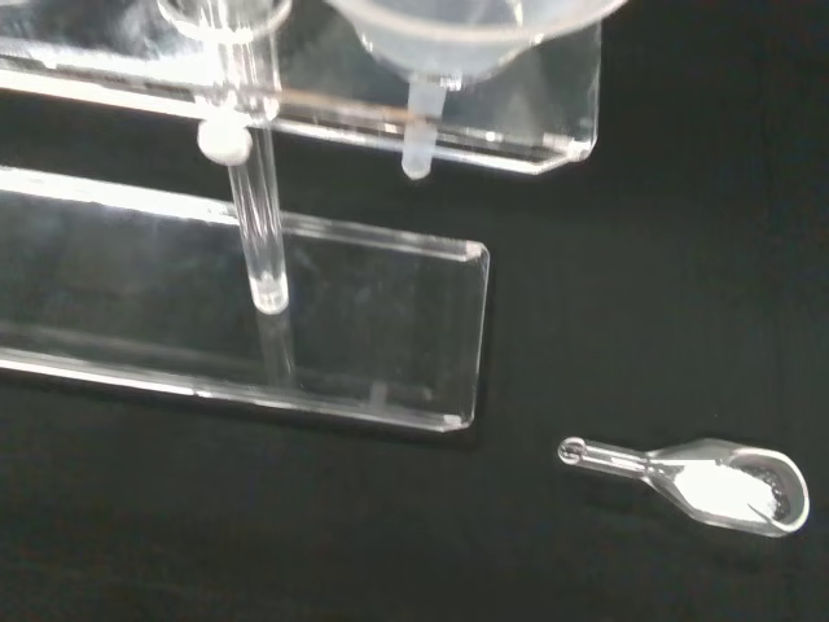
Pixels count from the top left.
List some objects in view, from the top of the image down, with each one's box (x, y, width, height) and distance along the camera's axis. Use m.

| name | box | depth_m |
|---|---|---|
| white plastic funnel | [328, 0, 299, 178] | 0.169 |
| clear acrylic rack | [0, 0, 623, 432] | 0.369 |
| glass weighing scoop | [558, 438, 252, 100] | 0.344 |
| white powder | [675, 463, 102, 59] | 0.343 |

